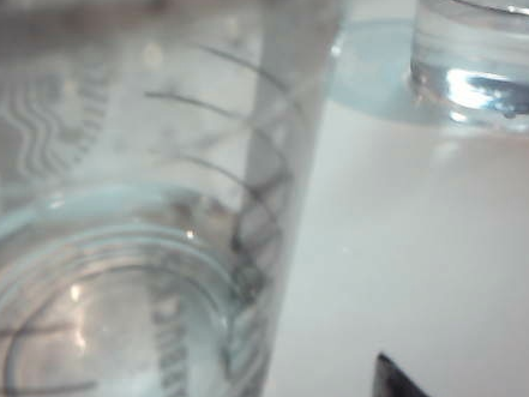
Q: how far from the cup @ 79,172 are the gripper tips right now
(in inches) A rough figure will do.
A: about 5 inches
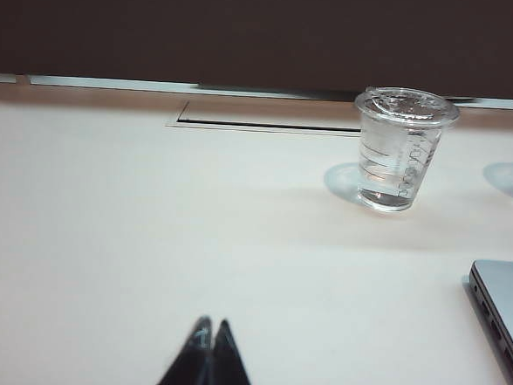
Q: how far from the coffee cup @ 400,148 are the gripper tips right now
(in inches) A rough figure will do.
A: about 13 inches
